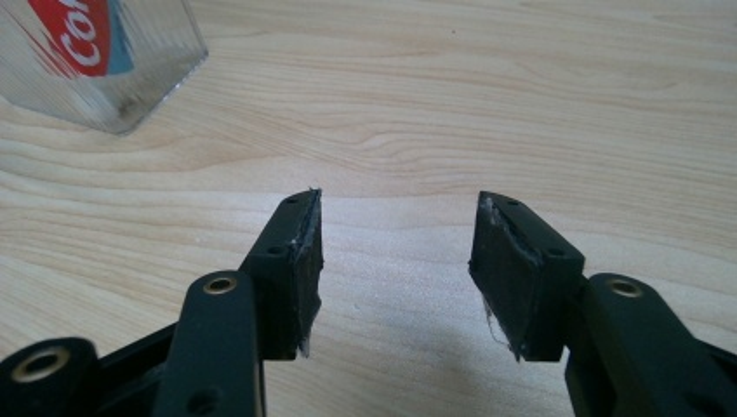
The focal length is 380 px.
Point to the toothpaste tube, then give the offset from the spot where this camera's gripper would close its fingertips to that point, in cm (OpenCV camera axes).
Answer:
[82, 33], offset (-13.7, -8.5, 5.6)

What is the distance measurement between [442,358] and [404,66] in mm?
158

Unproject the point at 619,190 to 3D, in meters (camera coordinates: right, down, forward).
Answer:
(0.105, -0.008, 0.157)

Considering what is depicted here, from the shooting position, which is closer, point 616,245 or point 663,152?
point 616,245

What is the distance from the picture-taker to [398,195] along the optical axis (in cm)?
16.5

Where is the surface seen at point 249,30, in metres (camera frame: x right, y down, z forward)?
(-0.079, -0.119, 0.250)

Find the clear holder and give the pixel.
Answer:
(131,86)

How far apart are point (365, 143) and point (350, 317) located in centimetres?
8.5

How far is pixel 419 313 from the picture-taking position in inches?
5.36

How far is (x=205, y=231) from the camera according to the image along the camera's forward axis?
0.538 feet

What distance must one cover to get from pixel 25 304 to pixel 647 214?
0.254 meters

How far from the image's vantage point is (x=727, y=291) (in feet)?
0.429

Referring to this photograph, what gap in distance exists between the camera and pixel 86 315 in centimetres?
14.8

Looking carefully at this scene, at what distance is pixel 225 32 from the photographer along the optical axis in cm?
25.2

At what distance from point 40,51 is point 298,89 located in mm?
115

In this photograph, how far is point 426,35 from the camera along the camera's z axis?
229mm

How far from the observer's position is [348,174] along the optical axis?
6.86 inches

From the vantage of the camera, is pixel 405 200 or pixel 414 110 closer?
pixel 405 200

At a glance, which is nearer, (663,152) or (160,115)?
(663,152)
